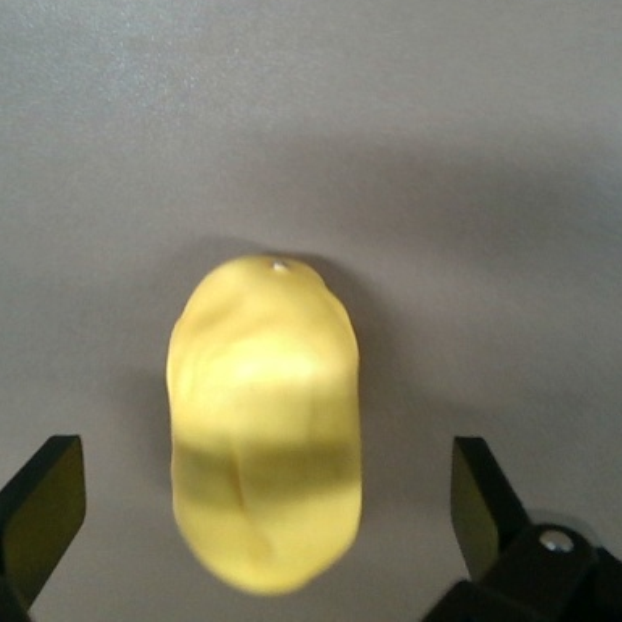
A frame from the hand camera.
Getting the TCP in line with the potato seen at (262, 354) takes 0.1 cm left and 3.5 cm up.
Looking through the camera, the potato is about 15.5 cm away.
